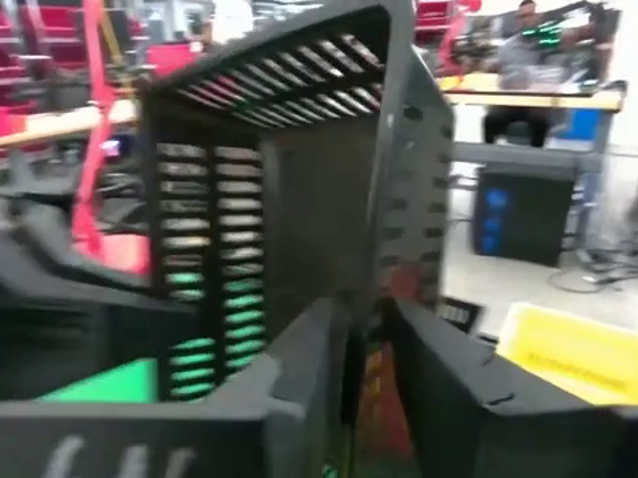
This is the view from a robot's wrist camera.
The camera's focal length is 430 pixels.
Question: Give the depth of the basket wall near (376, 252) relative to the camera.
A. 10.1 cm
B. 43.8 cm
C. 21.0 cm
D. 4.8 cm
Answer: A.

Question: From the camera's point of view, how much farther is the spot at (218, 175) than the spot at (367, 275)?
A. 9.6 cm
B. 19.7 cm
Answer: A.

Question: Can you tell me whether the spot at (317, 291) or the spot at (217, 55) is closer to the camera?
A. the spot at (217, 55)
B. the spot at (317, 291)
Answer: A.

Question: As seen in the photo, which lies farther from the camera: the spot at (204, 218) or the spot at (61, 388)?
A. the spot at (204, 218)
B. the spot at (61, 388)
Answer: A.

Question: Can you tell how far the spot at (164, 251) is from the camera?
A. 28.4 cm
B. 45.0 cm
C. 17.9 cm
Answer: C.

